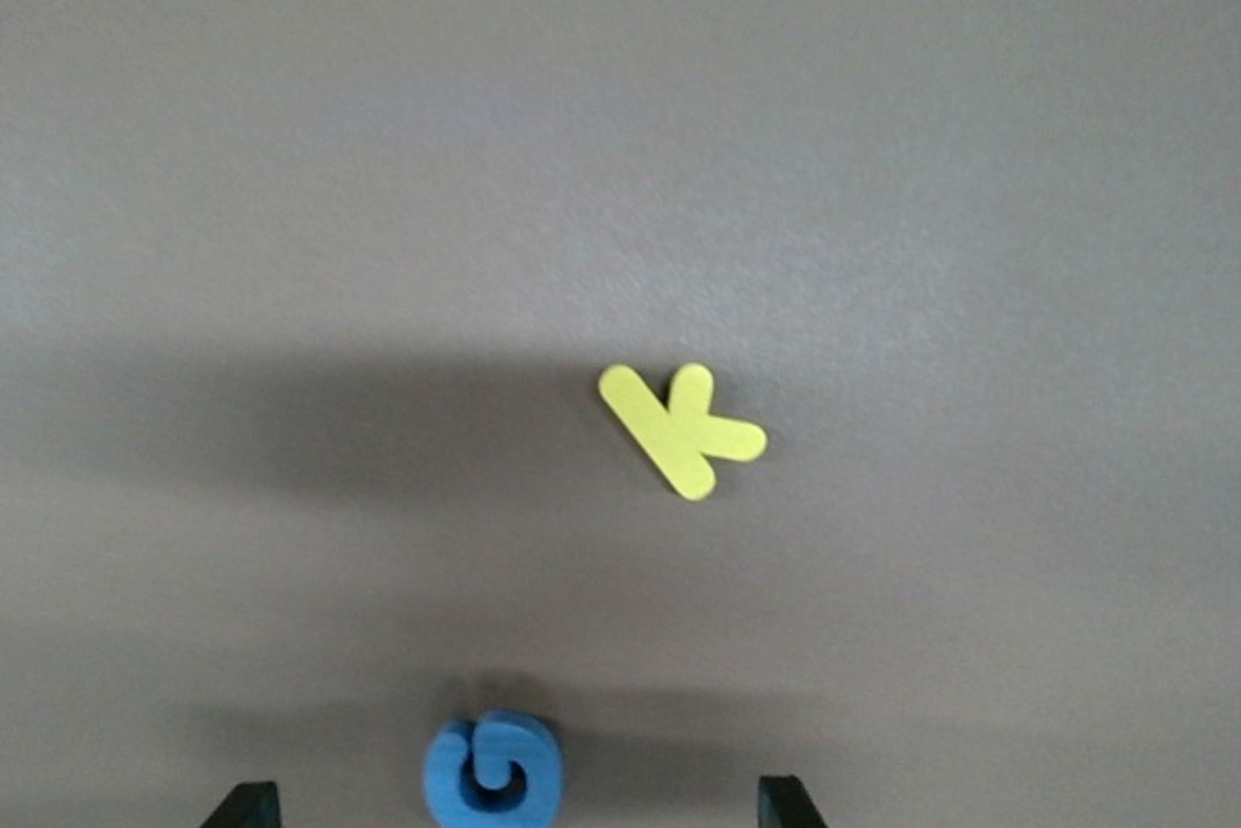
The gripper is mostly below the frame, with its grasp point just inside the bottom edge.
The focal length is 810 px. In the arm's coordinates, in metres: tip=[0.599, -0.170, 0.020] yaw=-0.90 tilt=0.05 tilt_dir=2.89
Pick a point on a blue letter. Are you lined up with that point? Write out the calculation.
Blue letter: pixel (493, 778)
Spot straight below the gripper: (529, 748)
Error right in the picture ≈ -0.008 m
Error up in the picture ≈ -0.008 m
Picture right, in the arm's axes = (cos(yaw), sin(yaw)) = (cos(-0.90), sin(-0.90)) = (0.622, -0.783)
Picture up, in the arm's axes = (-sin(yaw), cos(yaw)) = (0.783, 0.622)
Move = error right × picture right + error up × picture up = -0.008 × (0.622, -0.783) + (-0.008) × (0.783, 0.622) = (-0.011, 0.001) m
Target = tip + move = (0.599, -0.170) + (-0.011, 0.001) = (0.588, -0.169) m
Distance to move = √((-0.011)² + 0.001²) = 0.011 m
Lined up (within 0.02 m)? 0.011 < 0.02, so yes
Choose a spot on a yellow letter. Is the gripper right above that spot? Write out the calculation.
Yellow letter: pixel (682, 422)
Spot straight below the gripper: (529, 748)
Error right in the picture ≈ 0.034 m
Error up in the picture ≈ 0.073 m
Picture right, in the arm's axes = (cos(yaw), sin(yaw)) = (cos(-0.90), sin(-0.90)) = (0.622, -0.783)
Picture up, in the arm's axes = (-sin(yaw), cos(yaw)) = (0.783, 0.622)
Move = error right × picture right + error up × picture up = 0.034 × (0.622, -0.783) + 0.073 × (0.783, 0.622) = (0.078, 0.019) m
Target = tip + move = (0.599, -0.170) + (0.078, 0.019) = (0.677, -0.151) m
Distance to move = √(0.078² + 0.019²) = 0.080 m
Lined up (within 0.02 m)? 0.080 ≥ 0.02, so no
